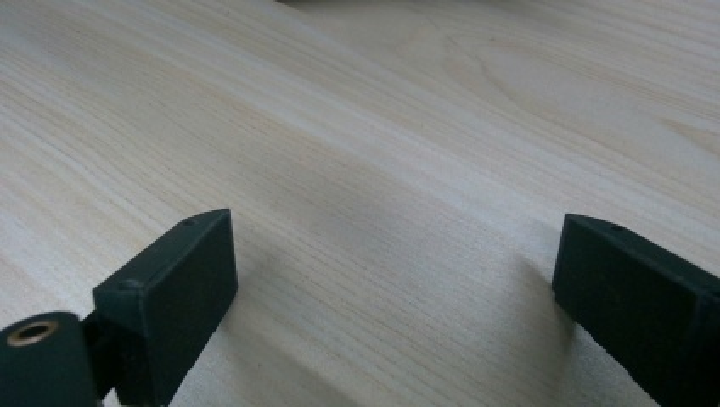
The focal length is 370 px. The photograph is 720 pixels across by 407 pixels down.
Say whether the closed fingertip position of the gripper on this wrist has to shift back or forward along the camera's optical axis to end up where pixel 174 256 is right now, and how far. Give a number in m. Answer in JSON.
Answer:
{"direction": "back", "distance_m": 0.047}

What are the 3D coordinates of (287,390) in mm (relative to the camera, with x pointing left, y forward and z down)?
(19, 96, 49)

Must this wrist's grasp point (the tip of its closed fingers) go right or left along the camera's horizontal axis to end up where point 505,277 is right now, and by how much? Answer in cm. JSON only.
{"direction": "right", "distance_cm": 3.5}

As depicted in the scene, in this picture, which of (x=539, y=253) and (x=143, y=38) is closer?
(x=539, y=253)

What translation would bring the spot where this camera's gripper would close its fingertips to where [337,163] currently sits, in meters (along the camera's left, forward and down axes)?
(0.017, 0.019, -0.021)

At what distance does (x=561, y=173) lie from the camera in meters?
0.13

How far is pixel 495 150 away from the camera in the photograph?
0.14m

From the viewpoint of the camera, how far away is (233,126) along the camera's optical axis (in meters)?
0.14

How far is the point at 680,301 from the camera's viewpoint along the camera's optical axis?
0.06 metres

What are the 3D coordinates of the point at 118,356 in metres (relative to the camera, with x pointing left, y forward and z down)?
(0.037, 0.057, 0.024)

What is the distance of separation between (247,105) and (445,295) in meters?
0.10

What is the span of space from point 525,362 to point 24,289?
5.75 inches

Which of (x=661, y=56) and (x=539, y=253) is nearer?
(x=539, y=253)

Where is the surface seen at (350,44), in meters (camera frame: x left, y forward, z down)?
(0.004, 0.163, -0.070)

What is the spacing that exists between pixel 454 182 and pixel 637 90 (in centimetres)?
9.1

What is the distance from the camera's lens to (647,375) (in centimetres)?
6.3

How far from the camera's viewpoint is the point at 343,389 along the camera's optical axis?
97mm

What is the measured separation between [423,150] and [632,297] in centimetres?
8.2

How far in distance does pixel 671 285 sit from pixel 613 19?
165 millimetres

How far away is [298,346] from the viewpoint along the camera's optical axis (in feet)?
0.33

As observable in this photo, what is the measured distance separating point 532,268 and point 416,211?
3.9 cm

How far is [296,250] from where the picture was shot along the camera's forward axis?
116 mm

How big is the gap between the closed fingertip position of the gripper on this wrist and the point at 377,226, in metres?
0.008

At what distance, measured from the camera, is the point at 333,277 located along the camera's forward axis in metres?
0.11
